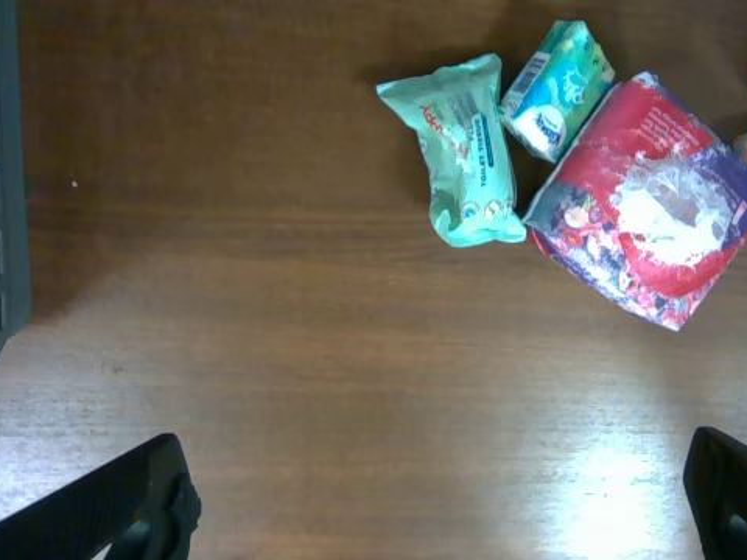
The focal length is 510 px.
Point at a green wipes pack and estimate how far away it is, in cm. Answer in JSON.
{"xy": [444, 101], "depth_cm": 31.2}
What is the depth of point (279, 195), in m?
0.35
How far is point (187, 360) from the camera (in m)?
0.36
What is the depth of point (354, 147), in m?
0.35
